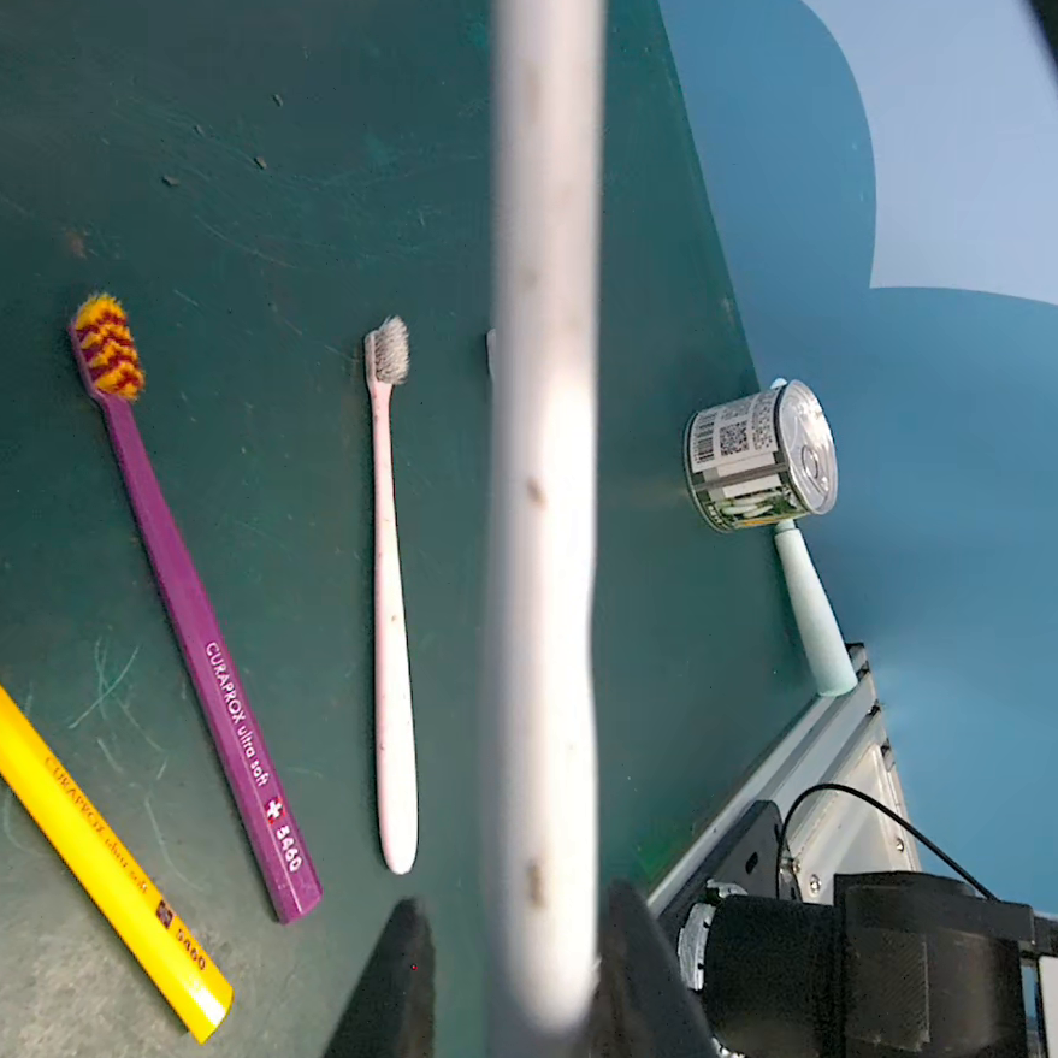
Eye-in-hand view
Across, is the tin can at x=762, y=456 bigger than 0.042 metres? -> Yep.
